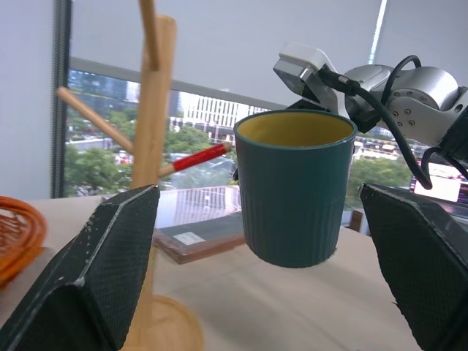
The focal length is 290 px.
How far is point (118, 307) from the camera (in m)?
0.07
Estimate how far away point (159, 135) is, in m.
0.20
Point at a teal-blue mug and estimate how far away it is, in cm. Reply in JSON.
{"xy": [295, 153], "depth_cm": 16.2}
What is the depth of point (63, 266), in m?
0.06
